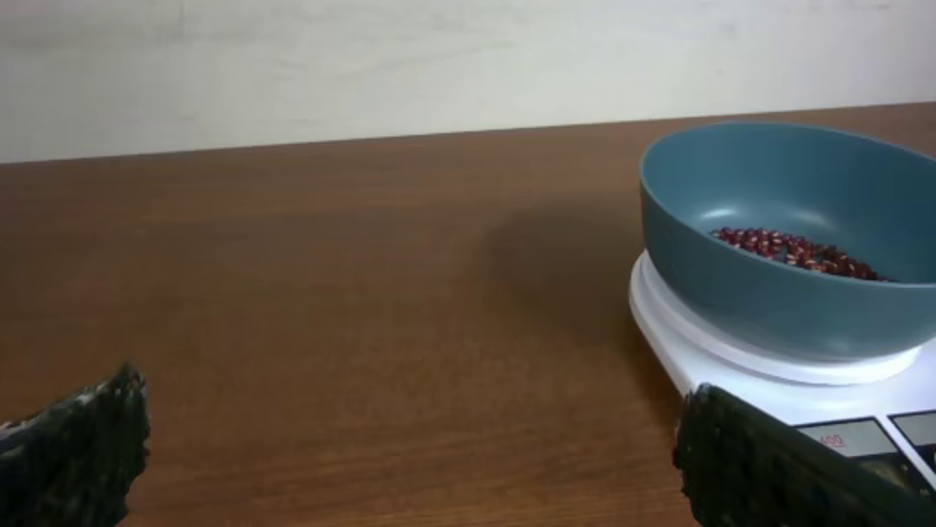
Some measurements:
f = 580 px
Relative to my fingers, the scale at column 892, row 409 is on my right.
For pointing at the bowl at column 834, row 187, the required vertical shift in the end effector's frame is down.
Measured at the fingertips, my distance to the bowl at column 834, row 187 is 0.362m.
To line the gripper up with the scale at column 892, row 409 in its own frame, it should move 0.223m right and 0.132m down.
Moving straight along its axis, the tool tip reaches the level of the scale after 0.131m.
